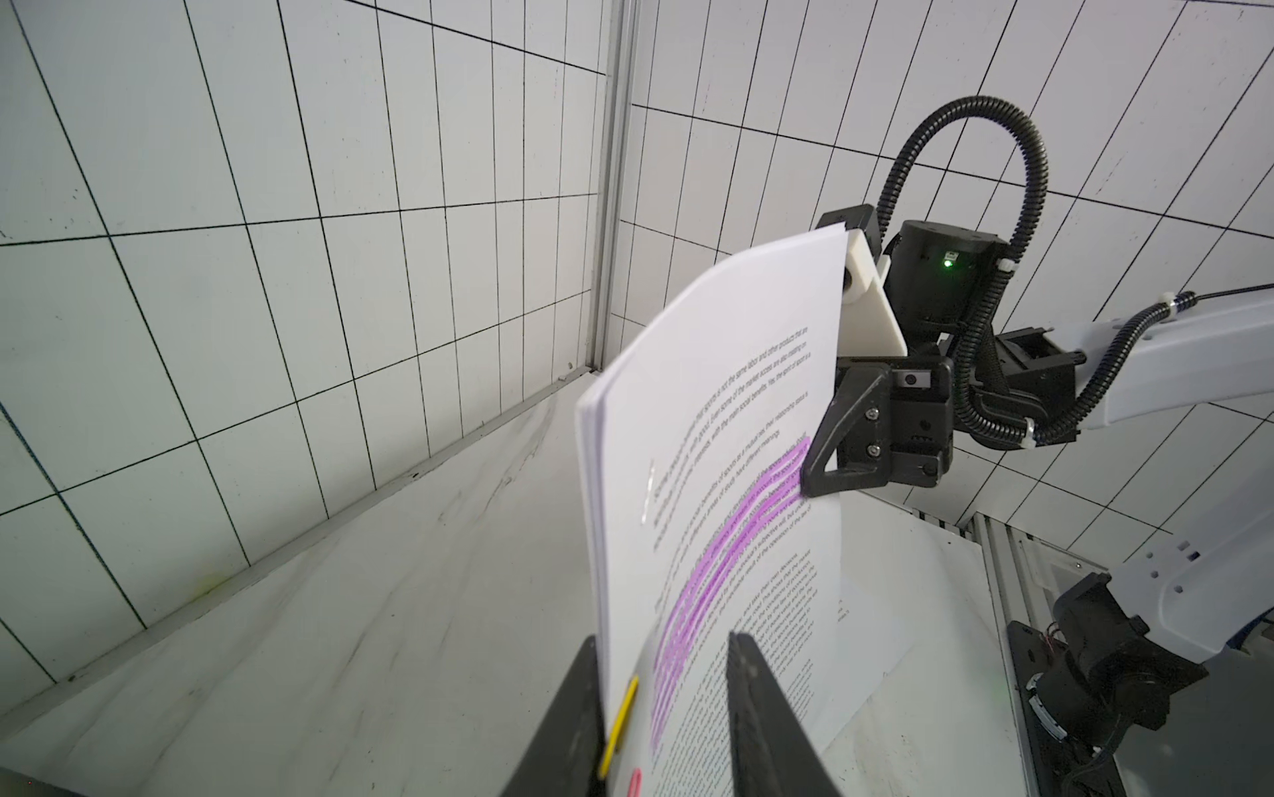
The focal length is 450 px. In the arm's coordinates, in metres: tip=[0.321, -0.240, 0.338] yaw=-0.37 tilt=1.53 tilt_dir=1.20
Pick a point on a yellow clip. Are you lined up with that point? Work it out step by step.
Yellow clip: at (604, 768)
Going straight down, the gripper lands at: (653, 681)
Gap right in the picture ~ -0.010 m
Gap up in the picture ~ -0.019 m
Picture right, in the arm's axes = (cos(yaw), sin(yaw)) = (cos(-0.37), sin(-0.37)) = (0.932, -0.362)
Picture up, in the arm's axes = (-sin(yaw), cos(yaw)) = (0.362, 0.932)
Move = gap right * picture right + gap up * picture up = -0.010 * (0.932, -0.362) + (-0.019) * (0.362, 0.932) = (-0.016, -0.014) m
Goal = tip + move = (0.321, -0.240) + (-0.016, -0.014) = (0.305, -0.254) m
Distance to move = sqrt((-0.016)**2 + (-0.014)**2) = 0.021 m
Lined up (within 0.02 m)? 0.021 >= 0.02, so no
